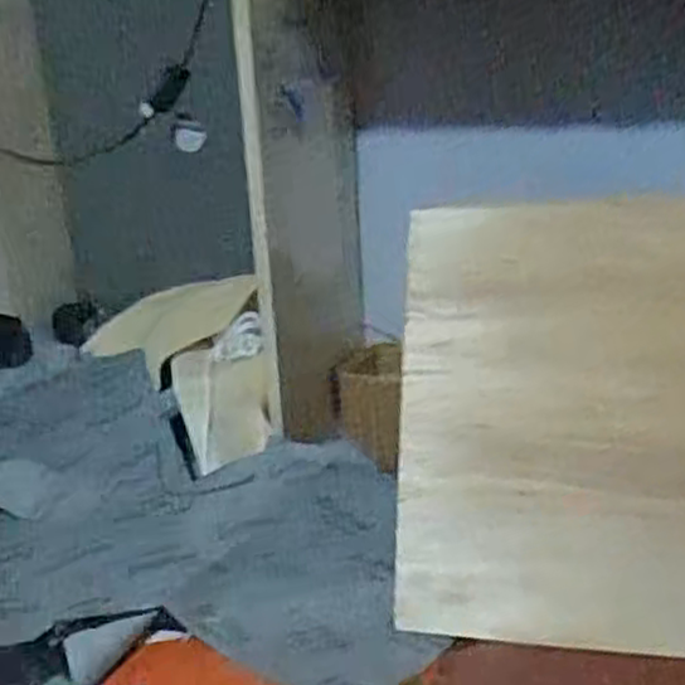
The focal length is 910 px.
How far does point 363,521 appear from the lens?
0.99 metres

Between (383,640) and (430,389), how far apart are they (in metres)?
0.25

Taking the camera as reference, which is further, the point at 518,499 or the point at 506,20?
the point at 506,20

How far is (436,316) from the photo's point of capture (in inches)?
35.67

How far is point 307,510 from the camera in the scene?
1001 millimetres

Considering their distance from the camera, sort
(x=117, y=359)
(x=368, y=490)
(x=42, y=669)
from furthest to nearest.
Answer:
(x=117, y=359) > (x=368, y=490) > (x=42, y=669)

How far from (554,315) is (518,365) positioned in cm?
6.1

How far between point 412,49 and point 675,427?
1.972ft

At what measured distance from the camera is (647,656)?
823mm

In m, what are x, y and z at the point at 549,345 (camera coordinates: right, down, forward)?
(0.200, 0.004, 0.881)

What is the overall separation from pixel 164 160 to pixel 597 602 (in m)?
0.74

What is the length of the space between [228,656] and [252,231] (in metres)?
0.67

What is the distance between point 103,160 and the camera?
1.11 metres

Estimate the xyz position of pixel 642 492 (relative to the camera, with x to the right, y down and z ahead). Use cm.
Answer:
(28.1, 14.2, 84.8)

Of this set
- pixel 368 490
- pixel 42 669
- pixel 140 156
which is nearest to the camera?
pixel 42 669

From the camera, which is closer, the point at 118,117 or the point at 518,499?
the point at 518,499

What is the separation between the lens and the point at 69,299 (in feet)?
4.49

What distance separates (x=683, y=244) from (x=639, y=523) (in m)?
0.28

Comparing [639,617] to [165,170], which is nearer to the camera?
[639,617]

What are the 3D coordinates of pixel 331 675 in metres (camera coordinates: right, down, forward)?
(-0.010, 0.307, 0.820)

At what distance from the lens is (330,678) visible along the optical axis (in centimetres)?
81.8

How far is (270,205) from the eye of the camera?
1293 millimetres

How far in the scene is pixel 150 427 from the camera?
3.635 feet
